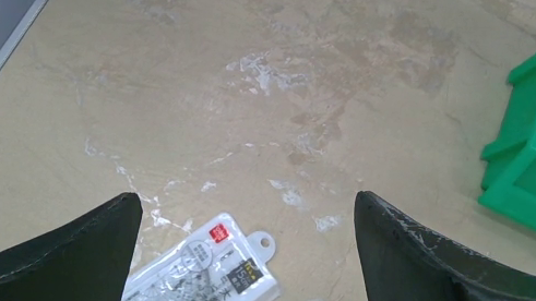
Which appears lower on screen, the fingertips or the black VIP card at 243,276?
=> the black VIP card at 243,276
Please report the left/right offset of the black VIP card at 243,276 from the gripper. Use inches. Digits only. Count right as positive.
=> -0.5
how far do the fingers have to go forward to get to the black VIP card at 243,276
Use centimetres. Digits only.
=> 6.2
